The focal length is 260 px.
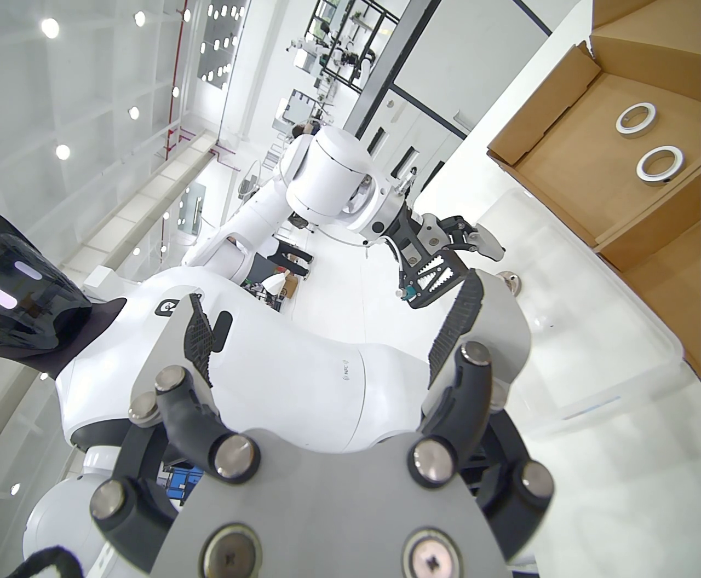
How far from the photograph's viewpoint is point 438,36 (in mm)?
696

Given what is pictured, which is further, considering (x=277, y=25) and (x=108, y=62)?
(x=277, y=25)

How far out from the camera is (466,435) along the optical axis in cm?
5.9

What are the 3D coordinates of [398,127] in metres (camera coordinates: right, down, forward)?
(0.206, -0.493, 0.827)

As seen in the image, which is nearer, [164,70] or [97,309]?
[97,309]

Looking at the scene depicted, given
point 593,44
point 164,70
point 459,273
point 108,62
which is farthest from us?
point 164,70

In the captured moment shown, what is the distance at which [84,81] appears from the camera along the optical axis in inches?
125.90

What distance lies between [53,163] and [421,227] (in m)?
5.063

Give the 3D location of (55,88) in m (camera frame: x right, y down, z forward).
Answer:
(-3.404, -2.359, 2.902)

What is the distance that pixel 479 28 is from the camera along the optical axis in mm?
690

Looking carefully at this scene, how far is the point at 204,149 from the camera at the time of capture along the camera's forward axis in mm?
5050

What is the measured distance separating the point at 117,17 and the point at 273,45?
6.970 feet

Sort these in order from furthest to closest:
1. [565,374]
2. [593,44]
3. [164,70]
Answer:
[164,70], [593,44], [565,374]

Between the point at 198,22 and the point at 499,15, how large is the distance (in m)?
5.436

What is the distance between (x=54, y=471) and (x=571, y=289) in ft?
22.756

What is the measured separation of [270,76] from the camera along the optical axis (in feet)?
13.783

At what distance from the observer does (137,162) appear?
447.4 cm

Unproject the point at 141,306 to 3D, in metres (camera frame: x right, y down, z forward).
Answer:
(-0.279, 0.039, 0.376)

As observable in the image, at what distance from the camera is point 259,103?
4449 millimetres

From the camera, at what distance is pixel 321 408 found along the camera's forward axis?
1.384ft

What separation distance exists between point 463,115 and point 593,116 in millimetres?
534

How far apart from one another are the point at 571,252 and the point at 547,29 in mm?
841

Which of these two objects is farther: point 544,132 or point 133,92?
point 133,92
